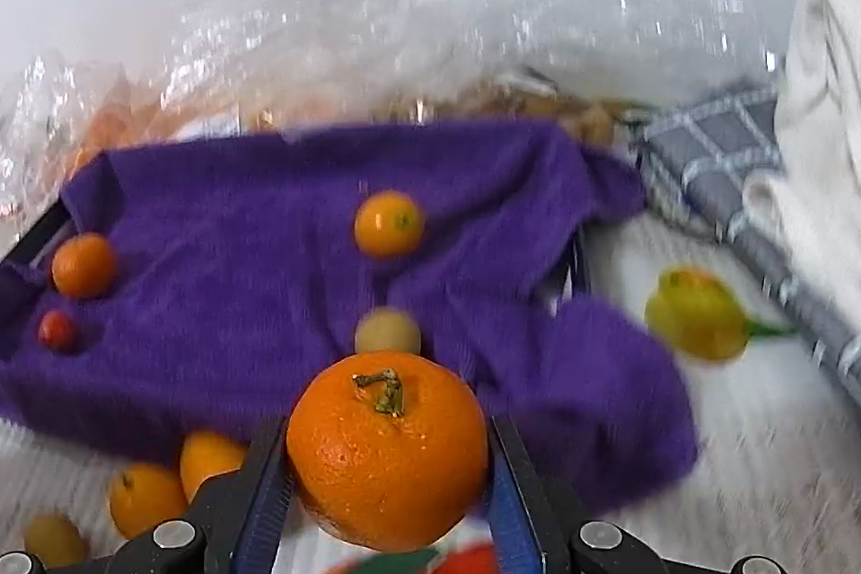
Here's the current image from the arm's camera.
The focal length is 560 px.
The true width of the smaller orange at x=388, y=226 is 3cm.
